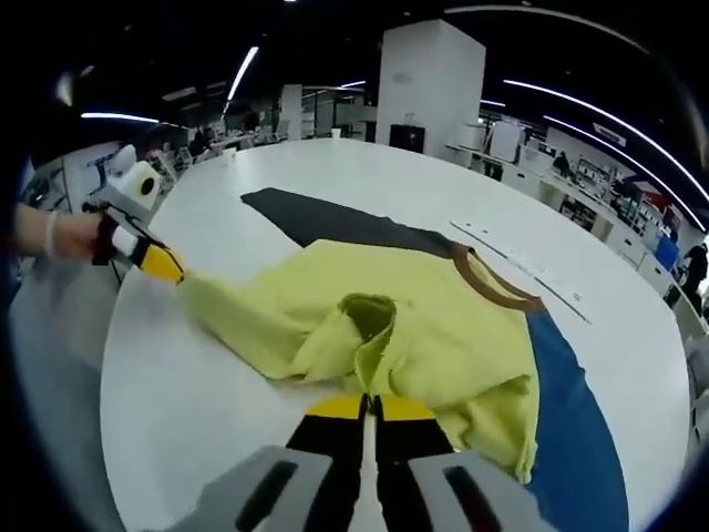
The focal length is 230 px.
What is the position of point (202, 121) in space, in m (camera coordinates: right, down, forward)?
(-3.947, -3.897, 3.553)

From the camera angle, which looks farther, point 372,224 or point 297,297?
point 372,224

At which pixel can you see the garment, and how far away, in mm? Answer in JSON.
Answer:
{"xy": [332, 321], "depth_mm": 154}

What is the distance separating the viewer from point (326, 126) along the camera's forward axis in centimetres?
454.8

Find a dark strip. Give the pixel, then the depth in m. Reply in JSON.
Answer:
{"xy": [332, 222], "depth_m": 0.350}

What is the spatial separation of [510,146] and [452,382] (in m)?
2.328

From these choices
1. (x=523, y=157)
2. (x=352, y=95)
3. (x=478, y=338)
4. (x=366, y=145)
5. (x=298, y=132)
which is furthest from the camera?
(x=298, y=132)

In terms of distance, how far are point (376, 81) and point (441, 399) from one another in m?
3.628

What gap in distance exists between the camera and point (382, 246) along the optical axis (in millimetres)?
303

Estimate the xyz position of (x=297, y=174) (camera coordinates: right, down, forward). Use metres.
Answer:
(-0.193, -0.304, 0.586)

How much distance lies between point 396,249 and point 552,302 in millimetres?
228

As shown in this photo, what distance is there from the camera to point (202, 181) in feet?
1.973

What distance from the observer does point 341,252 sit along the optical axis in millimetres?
278

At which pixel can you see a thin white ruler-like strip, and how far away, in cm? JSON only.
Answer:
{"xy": [522, 262], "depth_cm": 30.7}

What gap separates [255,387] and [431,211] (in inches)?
15.82

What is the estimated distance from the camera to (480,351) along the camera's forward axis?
0.176 m

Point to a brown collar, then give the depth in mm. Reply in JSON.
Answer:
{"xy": [493, 283], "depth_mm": 252}

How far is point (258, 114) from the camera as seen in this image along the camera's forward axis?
4.073 meters

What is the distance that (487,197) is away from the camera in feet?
1.825

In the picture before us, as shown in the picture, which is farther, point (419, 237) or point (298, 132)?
point (298, 132)

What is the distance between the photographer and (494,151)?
68.33 inches

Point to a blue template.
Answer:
(565, 388)
